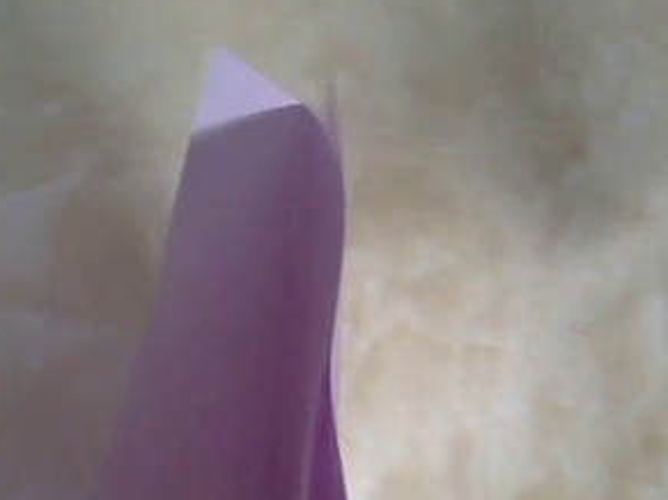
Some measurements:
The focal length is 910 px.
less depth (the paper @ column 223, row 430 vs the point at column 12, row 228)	point at column 12, row 228
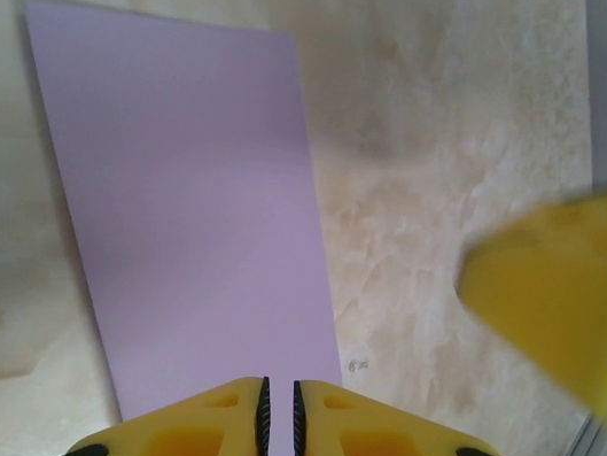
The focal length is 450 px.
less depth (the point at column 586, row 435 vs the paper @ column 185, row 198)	paper @ column 185, row 198
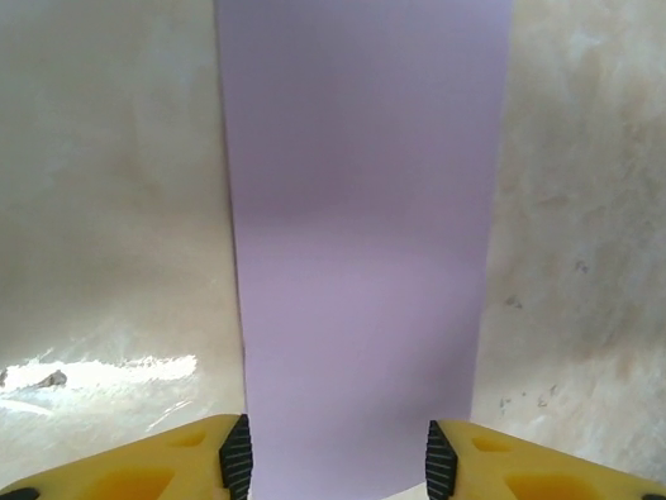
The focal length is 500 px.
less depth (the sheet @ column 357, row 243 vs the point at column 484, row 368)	sheet @ column 357, row 243
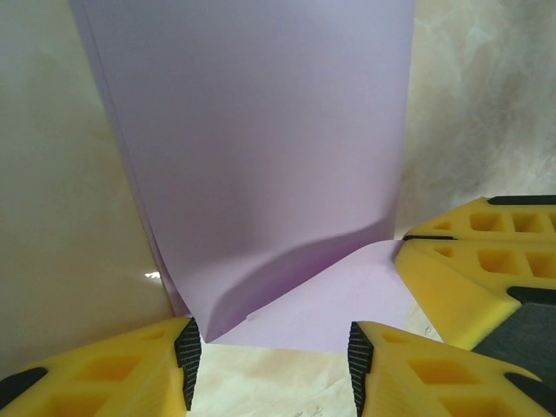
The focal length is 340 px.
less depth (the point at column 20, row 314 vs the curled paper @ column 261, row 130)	point at column 20, row 314
